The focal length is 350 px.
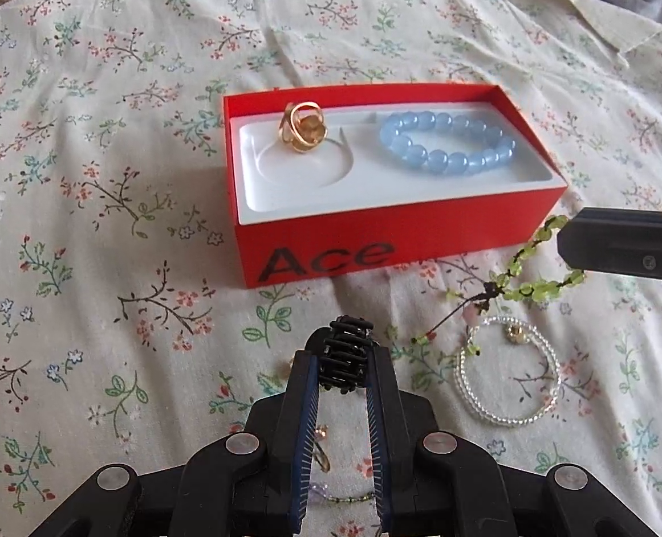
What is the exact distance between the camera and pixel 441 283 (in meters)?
0.230

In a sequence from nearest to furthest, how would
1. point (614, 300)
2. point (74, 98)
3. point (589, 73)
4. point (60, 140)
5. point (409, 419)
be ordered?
point (409, 419) → point (614, 300) → point (60, 140) → point (74, 98) → point (589, 73)

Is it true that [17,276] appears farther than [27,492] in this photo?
Yes

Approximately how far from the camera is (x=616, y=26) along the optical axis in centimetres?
41.4

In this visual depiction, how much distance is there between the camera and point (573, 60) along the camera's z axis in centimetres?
41.0

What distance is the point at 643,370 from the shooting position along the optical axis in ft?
0.678

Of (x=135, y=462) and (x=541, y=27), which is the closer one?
(x=135, y=462)

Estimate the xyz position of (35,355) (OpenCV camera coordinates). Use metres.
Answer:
(-0.159, 0.049, 0.182)

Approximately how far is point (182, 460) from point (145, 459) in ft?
0.061

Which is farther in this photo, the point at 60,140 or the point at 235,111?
the point at 60,140

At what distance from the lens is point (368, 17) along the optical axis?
392 millimetres

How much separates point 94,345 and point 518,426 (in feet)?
0.722

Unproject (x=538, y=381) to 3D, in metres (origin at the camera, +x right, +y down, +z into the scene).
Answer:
(0.112, 0.063, 0.203)

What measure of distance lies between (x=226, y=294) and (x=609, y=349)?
229mm

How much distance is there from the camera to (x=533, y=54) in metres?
0.407

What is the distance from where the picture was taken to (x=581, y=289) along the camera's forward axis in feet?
0.787

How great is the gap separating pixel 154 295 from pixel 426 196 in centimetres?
14.8

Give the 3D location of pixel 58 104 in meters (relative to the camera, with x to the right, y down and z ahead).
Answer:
(-0.235, -0.136, 0.284)

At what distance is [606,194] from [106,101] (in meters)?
0.426

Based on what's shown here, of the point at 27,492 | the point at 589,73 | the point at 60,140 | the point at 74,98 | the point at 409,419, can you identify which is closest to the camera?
the point at 409,419

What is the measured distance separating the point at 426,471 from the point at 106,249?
8.42 inches

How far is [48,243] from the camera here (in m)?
0.216

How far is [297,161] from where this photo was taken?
8.49 inches
